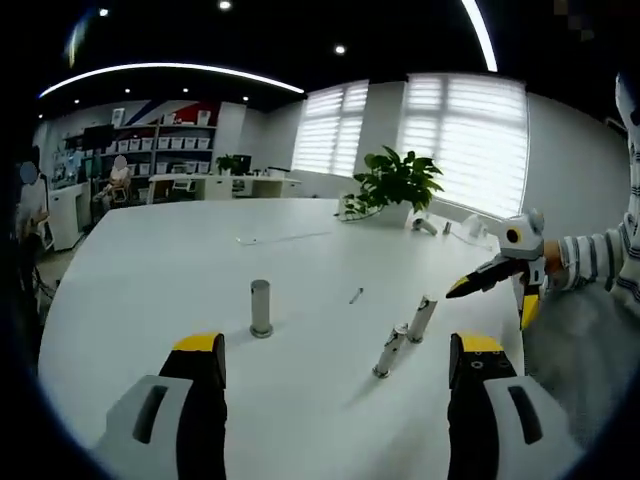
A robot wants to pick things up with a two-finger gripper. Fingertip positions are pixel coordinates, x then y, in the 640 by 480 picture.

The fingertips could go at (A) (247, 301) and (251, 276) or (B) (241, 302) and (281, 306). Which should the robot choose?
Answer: B

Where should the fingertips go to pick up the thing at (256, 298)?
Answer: [[243, 305], [278, 310]]

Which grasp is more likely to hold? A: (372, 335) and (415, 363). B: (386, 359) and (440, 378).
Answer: A

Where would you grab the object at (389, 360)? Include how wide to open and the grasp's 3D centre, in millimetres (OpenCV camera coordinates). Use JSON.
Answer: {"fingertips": [[383, 339], [402, 364]], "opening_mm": 36, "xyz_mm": [56, 103, 179]}

